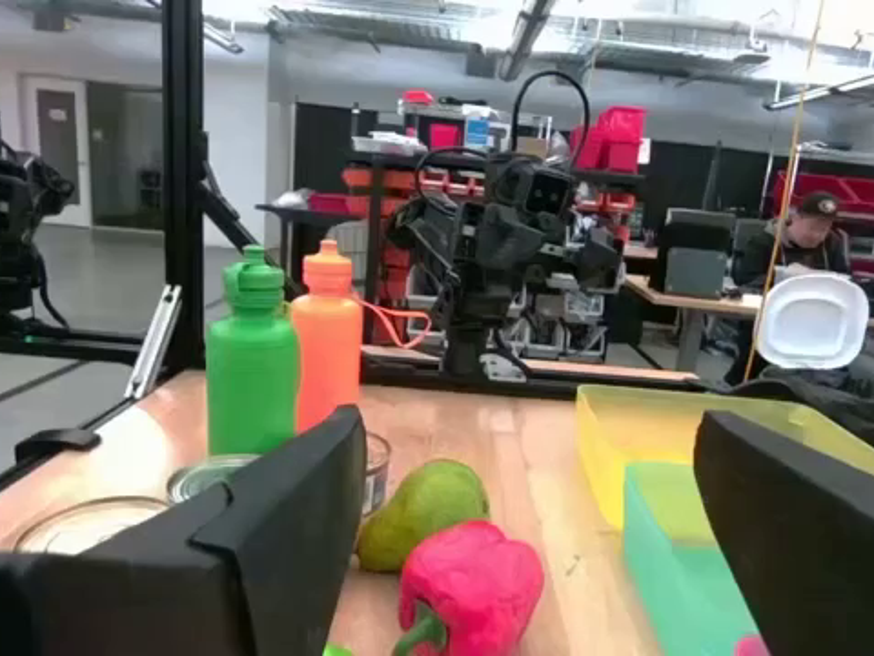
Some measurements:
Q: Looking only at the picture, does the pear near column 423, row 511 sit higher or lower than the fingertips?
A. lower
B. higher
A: A
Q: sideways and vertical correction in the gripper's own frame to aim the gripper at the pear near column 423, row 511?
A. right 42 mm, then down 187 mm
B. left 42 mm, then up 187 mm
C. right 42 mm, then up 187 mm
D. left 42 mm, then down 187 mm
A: D
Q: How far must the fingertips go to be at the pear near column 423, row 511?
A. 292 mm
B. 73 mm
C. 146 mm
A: A
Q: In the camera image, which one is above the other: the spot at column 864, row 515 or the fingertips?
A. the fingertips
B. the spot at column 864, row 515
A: A
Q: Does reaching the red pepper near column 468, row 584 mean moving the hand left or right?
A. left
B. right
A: A
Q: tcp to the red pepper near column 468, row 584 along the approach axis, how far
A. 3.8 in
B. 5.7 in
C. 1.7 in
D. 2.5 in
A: B
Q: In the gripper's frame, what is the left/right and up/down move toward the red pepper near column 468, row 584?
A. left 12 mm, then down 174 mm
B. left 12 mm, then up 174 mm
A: A
